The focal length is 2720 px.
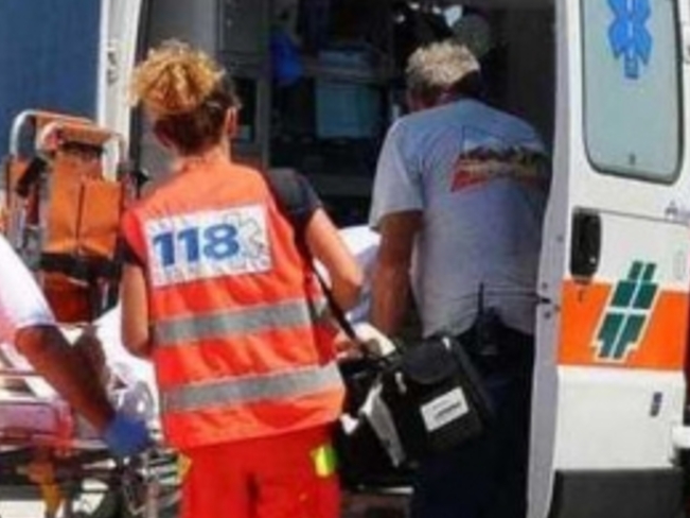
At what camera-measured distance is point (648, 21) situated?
6.68 metres

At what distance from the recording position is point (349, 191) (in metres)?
9.48

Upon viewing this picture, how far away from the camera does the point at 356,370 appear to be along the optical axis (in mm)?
6564

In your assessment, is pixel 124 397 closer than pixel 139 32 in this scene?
Yes

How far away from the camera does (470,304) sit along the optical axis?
6.83 metres

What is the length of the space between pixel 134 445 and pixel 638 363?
1.28 m

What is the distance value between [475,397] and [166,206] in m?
0.87

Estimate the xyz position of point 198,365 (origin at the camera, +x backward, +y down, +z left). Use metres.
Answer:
(-6.25, 0.25, 0.34)

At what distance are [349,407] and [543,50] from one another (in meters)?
4.03

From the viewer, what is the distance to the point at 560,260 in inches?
252

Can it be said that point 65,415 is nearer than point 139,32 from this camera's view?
Yes

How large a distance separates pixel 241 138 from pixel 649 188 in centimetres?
254

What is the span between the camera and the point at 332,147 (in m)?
9.40

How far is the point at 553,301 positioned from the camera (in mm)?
6408

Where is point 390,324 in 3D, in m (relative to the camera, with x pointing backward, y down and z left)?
(-6.98, 0.17, -0.12)

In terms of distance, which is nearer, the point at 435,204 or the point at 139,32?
the point at 435,204

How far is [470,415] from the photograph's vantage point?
648 centimetres

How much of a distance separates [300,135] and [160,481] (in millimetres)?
2629

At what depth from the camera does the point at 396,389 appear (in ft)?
21.2

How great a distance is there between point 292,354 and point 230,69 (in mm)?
2570

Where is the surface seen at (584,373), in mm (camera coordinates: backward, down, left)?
(-6499, 270, -568)
